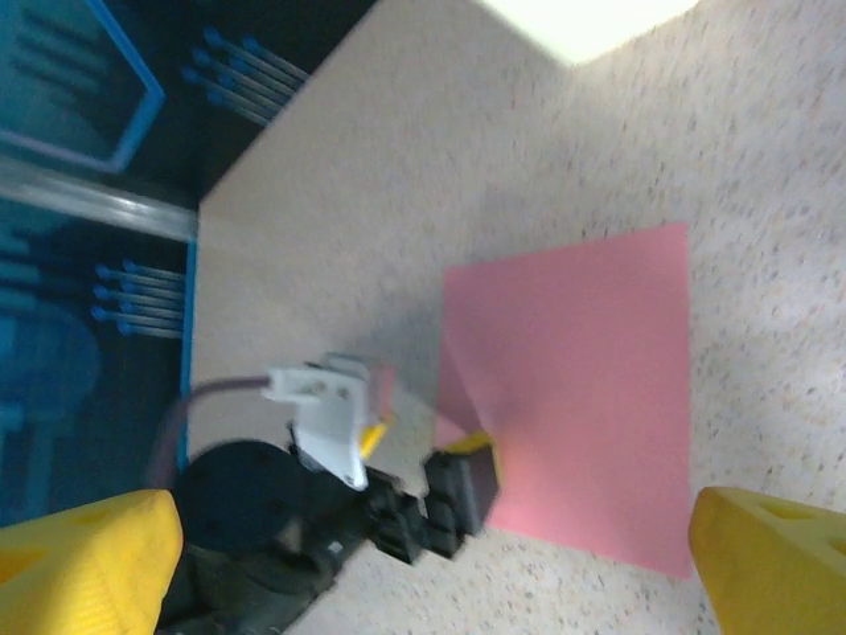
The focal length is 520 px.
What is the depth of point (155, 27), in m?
0.604
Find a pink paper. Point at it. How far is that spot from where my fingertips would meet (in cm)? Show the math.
Where the fingertips would meet: at (432, 515), depth ~ 9.3 cm
Pink paper: at (565, 340), depth ~ 34.2 cm
Forward = object depth - fingertip depth = 34.2 - 9.3 = 24.9 cm
Right of the fingertips ~ 9.1 cm
Down from the fingertips ~ -2.3 cm
Total distance = sqrt(forward**2 + right**2 + down**2) = sqrt(24.9**2 + 9.1**2 + (-2.3)**2) = 26.6 cm
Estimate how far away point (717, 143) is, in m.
0.289
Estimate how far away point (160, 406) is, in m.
0.868
